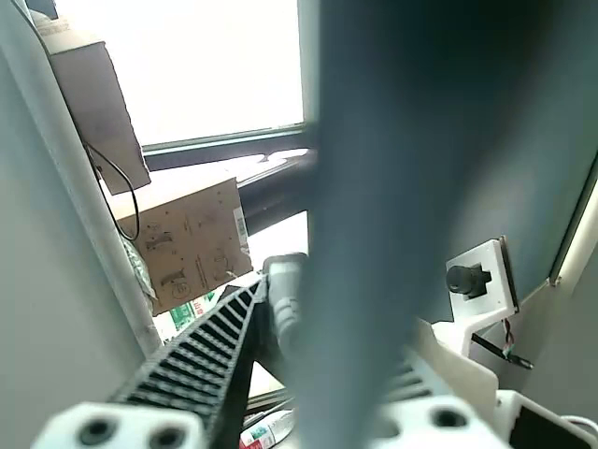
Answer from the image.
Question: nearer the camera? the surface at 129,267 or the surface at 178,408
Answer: surface at 178,408

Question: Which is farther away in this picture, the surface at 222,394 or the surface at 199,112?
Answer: surface at 199,112

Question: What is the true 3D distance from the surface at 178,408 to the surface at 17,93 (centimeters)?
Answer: 40.0

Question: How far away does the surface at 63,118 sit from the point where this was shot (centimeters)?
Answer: 38.6

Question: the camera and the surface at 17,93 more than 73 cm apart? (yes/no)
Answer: No

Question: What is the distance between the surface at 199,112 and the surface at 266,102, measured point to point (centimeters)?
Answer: 15.0

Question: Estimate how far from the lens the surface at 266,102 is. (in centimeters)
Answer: 89.9

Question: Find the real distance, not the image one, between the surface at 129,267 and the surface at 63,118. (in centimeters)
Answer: 21.7

